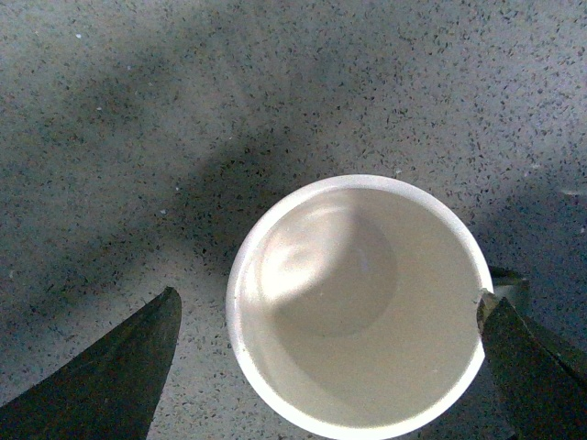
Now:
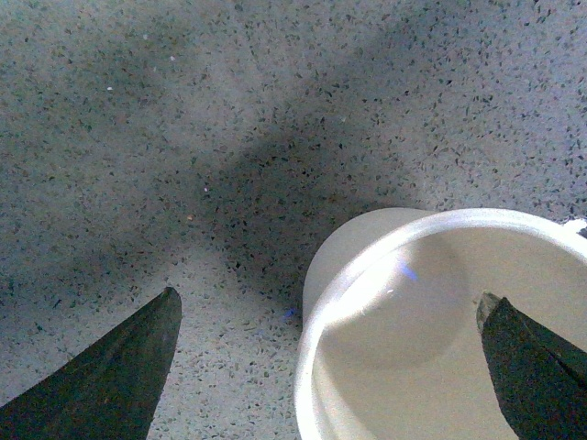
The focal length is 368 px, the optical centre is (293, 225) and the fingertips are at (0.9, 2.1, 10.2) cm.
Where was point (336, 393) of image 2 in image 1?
[290, 360]
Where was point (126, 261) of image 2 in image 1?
[109, 250]
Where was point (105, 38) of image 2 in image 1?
[96, 69]
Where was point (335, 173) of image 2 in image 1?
[283, 173]
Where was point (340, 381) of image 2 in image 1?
[294, 349]
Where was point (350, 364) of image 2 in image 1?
[301, 334]
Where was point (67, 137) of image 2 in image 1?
[63, 148]
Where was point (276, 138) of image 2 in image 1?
[234, 146]
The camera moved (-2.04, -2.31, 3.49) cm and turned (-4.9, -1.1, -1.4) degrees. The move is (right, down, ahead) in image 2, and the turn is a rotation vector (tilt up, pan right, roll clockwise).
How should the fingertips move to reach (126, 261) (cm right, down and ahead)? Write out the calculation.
Match in image 1: (109, 250)
Lens distortion: small
Without the rotation = (109, 250) rotated by (4.9, 1.1, 1.4) degrees = (118, 214)
Shift in y = 214 - 261 = -47 px
Pixels from centre = 214 - 225 = -11 px
Depth = (focal length · move down - pixels from centre · move ahead) / shift = (368 · (-2.31) - (-11) · 3.49) / (-47) = (-850.08 - (-38.39)) / (-47) = -811.69 / (-47) = 17.3 cm
Right of the camera = (x - centre x) · depth / focal length = (126 - 293) · 17.3 / 368 = -7.9 cm
Down from the camera = (y - centre y) · depth / focal length = (261 - 225) · 17.3 / 368 = 1.7 cm
Offset = (right, down, depth) - fingertips = (-7.9, 1.7, 17.3) - (0.9, 2.1, 10.2) = (-8.8, -0.4, 7.1) cm
If I closed now, would that point be between the fingertips? no
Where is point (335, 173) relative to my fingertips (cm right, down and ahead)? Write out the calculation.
Match in image 1: (283, 173)
Lens distortion: small
Without the rotation = (283, 173) rotated by (4.9, 1.1, 1.4) degrees = (292, 140)
Shift in x = 292 - 335 = -43 px
Pixels from centre = 292 - 293 = -1 px
Depth = (focal length · move right - pixels from centre · move ahead) / shift = (368 · (-2.04) - (-1) · 3.49) / (-43) = (-750.72 - (-3.49)) / (-43) = -747.23 / (-43) = 17.4 cm
Right of the camera = (x - centre x) · depth / focal length = (335 - 293) · 17.4 / 368 = 2.0 cm
Down from the camera = (y - centre y) · depth / focal length = (173 - 225) · 17.4 / 368 = -2.5 cm
Offset = (right, down, depth) - fingertips = (2.0, -2.5, 17.4) - (0.9, 2.1, 10.2) = (1.1, -4.6, 7.2) cm
If I closed now, would that point be between the fingertips? no
